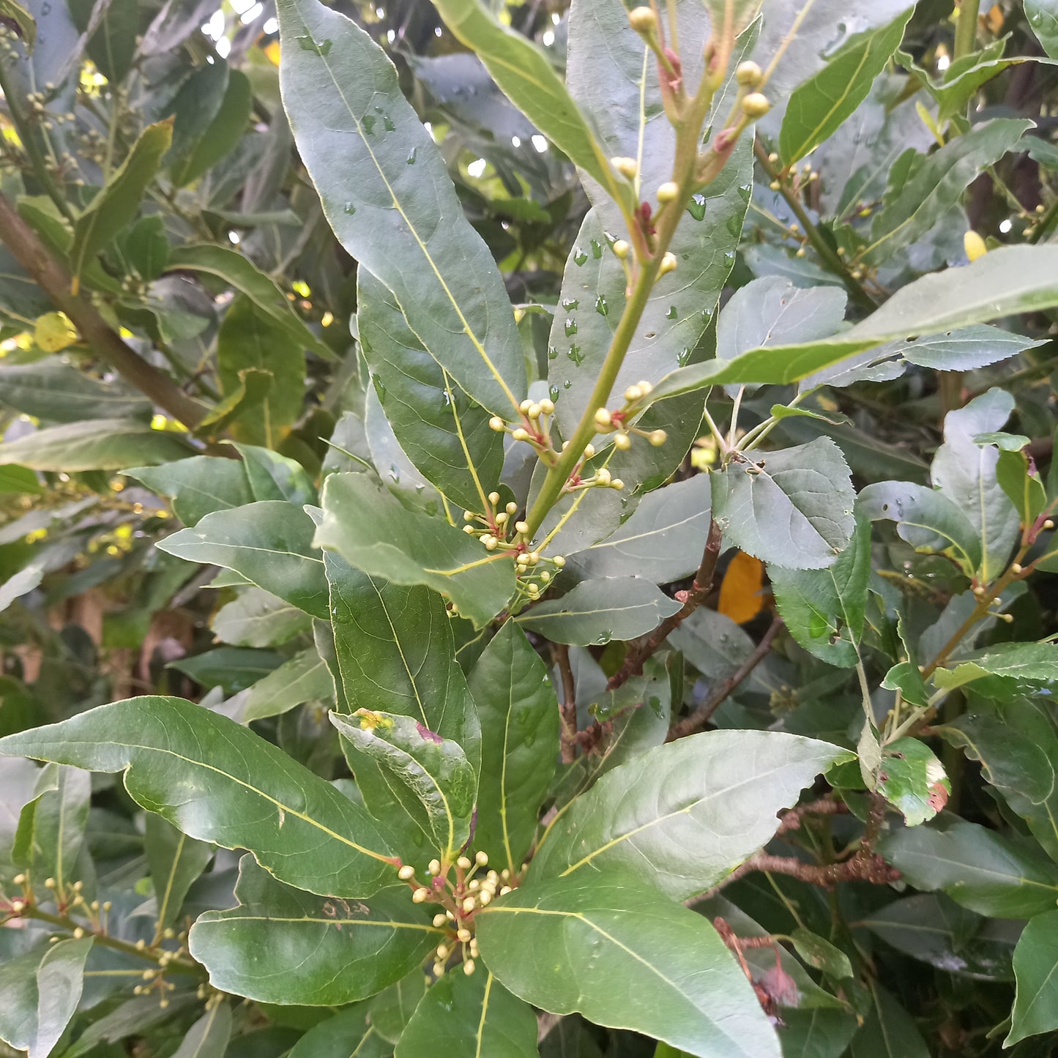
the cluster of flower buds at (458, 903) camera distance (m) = 0.22
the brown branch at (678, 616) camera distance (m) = 0.25
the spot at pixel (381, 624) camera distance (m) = 0.21
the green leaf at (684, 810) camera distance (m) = 0.20
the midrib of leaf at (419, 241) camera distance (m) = 0.20
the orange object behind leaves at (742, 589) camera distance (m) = 0.38
